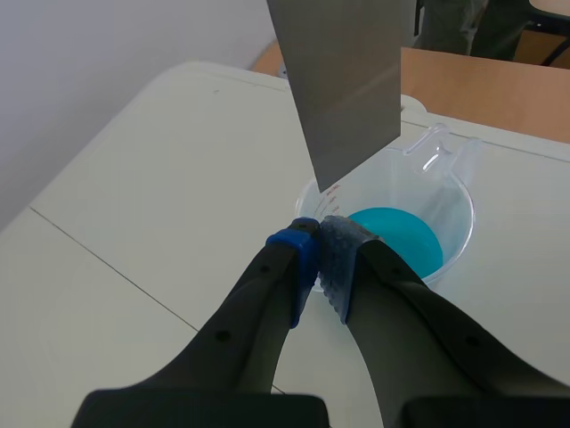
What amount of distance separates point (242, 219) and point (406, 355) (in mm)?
267

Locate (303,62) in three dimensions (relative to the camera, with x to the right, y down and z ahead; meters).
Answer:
(0.005, -0.055, 0.121)

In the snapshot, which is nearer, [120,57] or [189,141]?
[189,141]

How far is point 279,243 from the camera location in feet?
0.308

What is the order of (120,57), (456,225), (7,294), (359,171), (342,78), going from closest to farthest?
(342,78)
(456,225)
(359,171)
(7,294)
(120,57)

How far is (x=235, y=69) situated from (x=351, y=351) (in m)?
0.371

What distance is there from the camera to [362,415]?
221mm

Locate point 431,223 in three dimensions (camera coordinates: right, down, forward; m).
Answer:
(0.097, 0.002, 0.237)

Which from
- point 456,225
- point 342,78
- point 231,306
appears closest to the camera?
point 231,306

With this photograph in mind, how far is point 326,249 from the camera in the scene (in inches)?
4.10

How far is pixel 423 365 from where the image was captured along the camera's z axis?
0.198 feet

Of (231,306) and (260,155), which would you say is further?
(260,155)

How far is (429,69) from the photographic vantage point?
27.01 inches

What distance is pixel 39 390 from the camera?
0.930ft

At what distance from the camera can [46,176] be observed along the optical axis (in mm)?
528

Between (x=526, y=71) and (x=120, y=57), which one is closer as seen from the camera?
(x=120, y=57)

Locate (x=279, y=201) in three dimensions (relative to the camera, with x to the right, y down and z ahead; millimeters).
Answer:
(-8, -18, 324)

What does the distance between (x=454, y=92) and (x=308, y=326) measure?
1.885 ft

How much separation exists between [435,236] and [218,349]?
0.211m

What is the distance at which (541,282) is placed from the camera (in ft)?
0.771

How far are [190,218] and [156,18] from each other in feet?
1.433

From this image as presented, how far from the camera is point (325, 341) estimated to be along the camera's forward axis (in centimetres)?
25.0

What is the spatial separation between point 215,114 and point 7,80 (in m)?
0.286
